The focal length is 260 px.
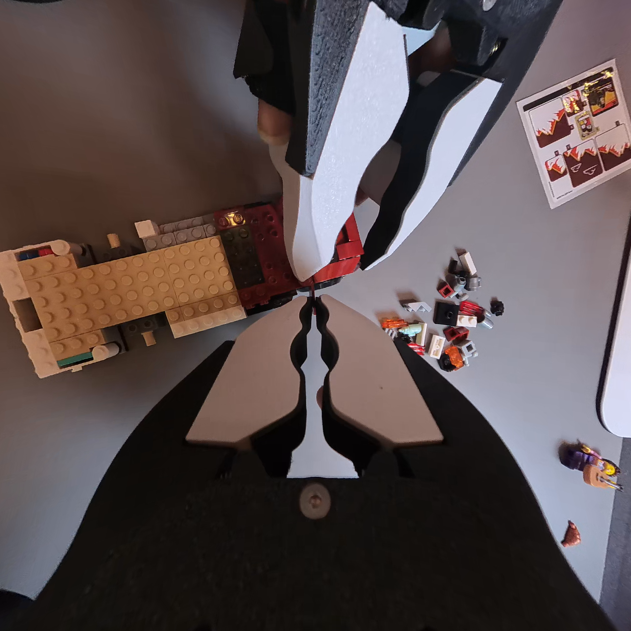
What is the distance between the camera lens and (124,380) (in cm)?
16.0

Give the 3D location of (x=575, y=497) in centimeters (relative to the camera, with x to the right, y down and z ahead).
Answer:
(22.6, 15.7, 23.0)

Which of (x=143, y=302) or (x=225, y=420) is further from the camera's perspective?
(x=143, y=302)

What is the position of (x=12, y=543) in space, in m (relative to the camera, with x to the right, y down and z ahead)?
(-0.176, 0.132, 0.154)

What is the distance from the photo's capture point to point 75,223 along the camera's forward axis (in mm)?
150

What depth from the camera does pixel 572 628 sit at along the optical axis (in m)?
0.036

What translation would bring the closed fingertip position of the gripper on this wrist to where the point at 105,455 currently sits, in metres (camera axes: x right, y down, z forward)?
(-0.127, 0.093, 0.016)

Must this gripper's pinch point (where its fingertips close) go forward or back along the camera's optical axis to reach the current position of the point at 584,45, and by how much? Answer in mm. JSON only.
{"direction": "forward", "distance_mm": 59}

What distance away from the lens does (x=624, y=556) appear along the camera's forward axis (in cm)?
24.4

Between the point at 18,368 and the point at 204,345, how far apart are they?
10.0 cm

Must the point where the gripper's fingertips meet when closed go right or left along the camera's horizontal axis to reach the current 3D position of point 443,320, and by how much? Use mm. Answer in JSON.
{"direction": "right", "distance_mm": 94}

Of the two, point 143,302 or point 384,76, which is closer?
point 384,76

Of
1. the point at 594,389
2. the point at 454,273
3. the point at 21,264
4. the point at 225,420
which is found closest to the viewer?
the point at 225,420

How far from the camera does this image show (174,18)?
0.502 feet

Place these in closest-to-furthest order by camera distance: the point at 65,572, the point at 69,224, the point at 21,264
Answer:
the point at 65,572 < the point at 21,264 < the point at 69,224

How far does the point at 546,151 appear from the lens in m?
0.203

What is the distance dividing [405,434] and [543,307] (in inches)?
8.64

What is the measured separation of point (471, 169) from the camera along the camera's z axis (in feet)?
0.633

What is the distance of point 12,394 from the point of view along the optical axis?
150 millimetres

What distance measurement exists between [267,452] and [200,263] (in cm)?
11.1

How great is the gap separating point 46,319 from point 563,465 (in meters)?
0.377

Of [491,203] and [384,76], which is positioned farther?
[491,203]

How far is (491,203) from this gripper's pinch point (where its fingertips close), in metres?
0.161

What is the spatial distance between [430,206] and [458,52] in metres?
0.054

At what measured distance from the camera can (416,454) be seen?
2.42 inches

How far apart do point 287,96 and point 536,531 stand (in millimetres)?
125

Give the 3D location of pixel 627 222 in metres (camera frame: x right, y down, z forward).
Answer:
(0.261, -0.077, 0.221)
